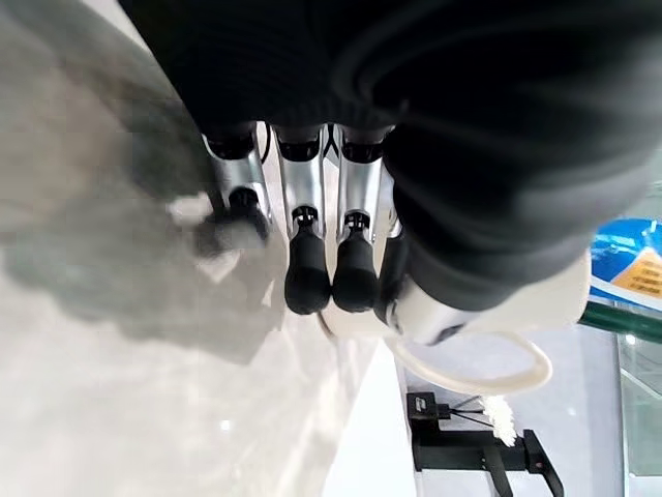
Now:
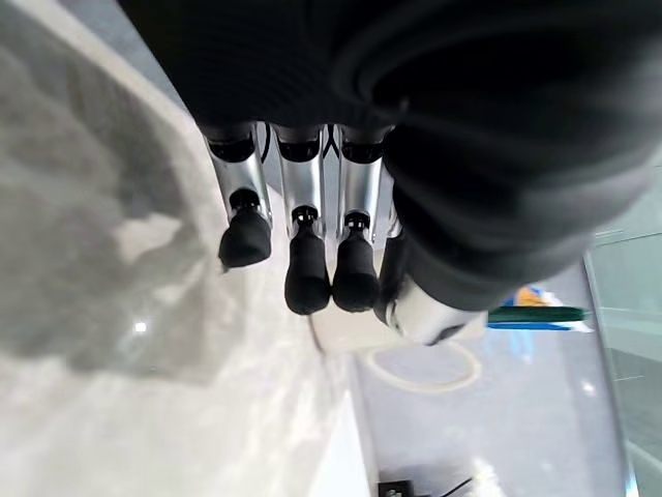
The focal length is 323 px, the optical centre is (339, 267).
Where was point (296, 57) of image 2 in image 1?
on the gripper
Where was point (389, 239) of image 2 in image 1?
on the gripper
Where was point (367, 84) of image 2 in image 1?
on the gripper
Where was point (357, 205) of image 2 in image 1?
on the gripper
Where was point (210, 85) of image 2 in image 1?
on the gripper
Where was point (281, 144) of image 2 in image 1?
on the gripper
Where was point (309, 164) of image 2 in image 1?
on the gripper
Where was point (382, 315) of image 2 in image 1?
on the gripper
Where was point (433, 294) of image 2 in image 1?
on the gripper
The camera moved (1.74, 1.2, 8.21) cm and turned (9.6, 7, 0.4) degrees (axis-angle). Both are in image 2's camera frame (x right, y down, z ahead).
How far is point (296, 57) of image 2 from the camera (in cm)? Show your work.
In image 1: it moves with the camera, so can't triangulate
Estimated depth ≈ 5.4 cm
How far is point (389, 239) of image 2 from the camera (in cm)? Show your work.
In image 1: it moves with the camera, so can't triangulate
Estimated depth ≈ 11.3 cm
